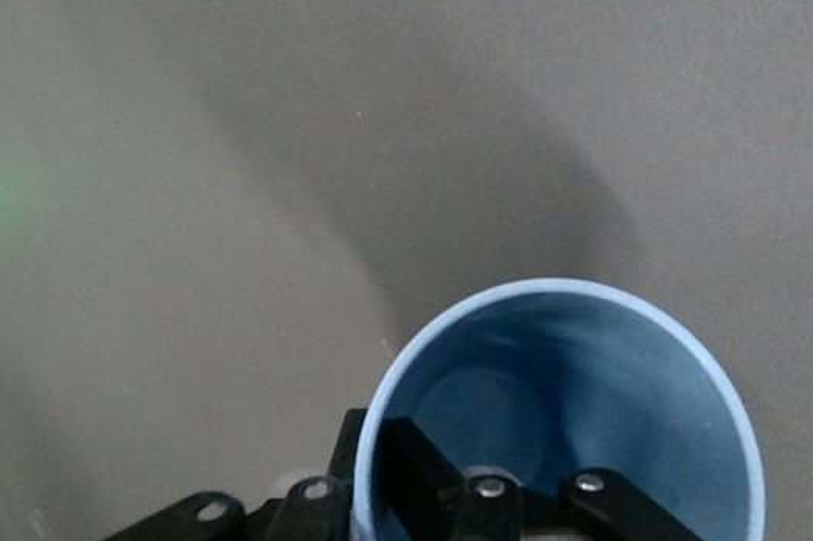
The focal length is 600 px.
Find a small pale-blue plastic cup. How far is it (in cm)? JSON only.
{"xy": [543, 380], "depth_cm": 19.9}
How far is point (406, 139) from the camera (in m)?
0.213
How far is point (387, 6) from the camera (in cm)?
20.2
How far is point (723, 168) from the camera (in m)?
0.168
